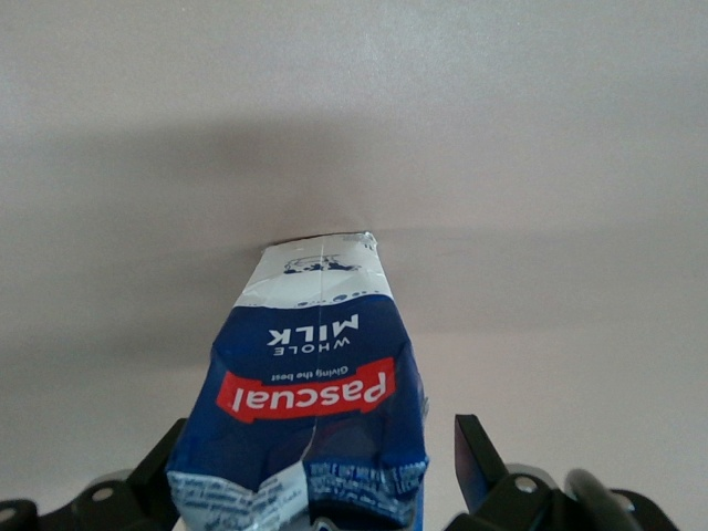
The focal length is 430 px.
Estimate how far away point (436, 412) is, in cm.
34.1
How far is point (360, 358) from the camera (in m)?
0.139
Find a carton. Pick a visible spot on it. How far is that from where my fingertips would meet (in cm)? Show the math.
Where the fingertips would meet: pixel (328, 423), depth ≈ 16.4 cm
Carton: pixel (315, 414), depth ≈ 11.8 cm
Forward = object depth - fingertip depth = 11.8 - 16.4 = -4.6 cm
Right of the fingertips ≈ 0.0 cm
Down from the fingertips ≈ -1.9 cm
Distance = √(forward² + right² + down²) = √((-4.6)² + 0.0² + (-1.9)²) = 5.0 cm
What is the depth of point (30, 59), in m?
0.231
